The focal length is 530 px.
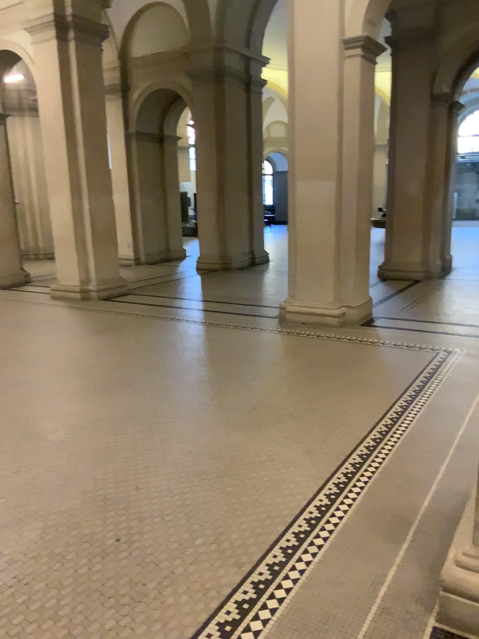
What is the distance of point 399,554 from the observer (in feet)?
7.45

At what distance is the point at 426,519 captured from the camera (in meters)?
2.51

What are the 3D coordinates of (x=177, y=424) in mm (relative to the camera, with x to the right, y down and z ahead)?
(-424, 773, 3658)

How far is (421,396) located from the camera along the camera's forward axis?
399cm

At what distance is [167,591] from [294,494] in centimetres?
90

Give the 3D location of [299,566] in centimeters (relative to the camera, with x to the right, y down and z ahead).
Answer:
(25, 106, 221)

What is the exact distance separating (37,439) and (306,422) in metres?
1.80

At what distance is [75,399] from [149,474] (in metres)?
1.42

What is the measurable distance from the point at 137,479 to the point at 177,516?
45cm

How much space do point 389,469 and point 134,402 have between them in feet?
6.53

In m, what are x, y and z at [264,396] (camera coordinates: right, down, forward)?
(0.20, 0.66, 4.12)

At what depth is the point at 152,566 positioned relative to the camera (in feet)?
7.31

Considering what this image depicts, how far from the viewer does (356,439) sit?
336cm

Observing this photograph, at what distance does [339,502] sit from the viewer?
268 cm

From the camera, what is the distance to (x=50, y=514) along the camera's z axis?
262 centimetres

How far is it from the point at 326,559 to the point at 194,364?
2.86 meters

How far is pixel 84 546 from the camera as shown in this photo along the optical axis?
2.37 metres

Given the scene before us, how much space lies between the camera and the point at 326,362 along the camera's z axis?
16.1ft
